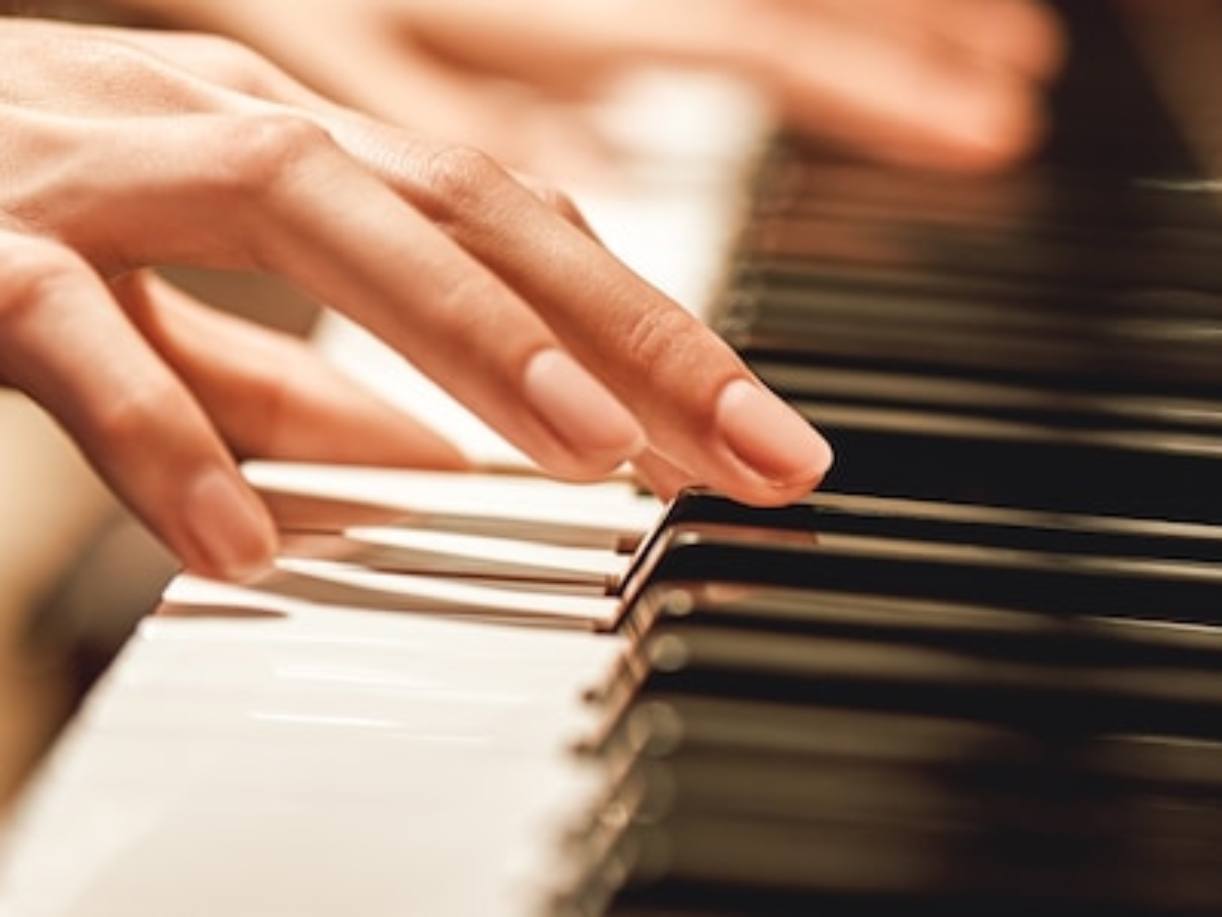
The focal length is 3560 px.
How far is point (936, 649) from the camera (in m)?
0.371
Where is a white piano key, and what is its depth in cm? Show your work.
Pixel: (456, 502)
Edges: (252, 484), (658, 518)
Apparent span = √((658 - 252)² + (518 - 484)²) = 407 px
Actual span ≈ 4.9 cm
Depth = focal length × actual span / apparent span = 3560 × 4.9 / 407 = 42.9 cm
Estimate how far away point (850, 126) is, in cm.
64.6
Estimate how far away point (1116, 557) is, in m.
0.398
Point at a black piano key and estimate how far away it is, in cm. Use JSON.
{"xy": [1046, 692], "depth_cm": 36.2}
